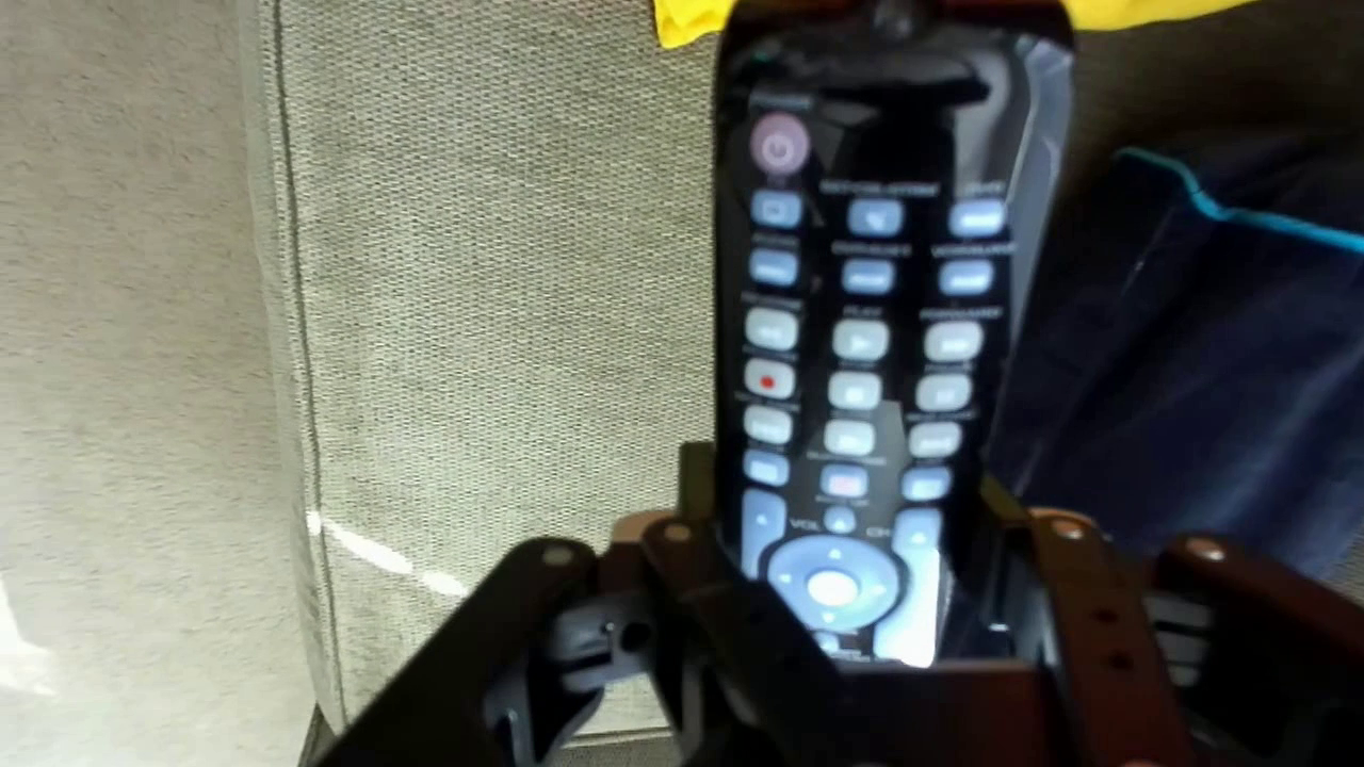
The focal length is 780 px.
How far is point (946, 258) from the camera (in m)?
0.118
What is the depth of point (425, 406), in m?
0.384
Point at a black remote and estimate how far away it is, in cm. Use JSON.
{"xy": [892, 102], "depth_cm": 10.9}
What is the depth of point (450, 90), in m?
0.323
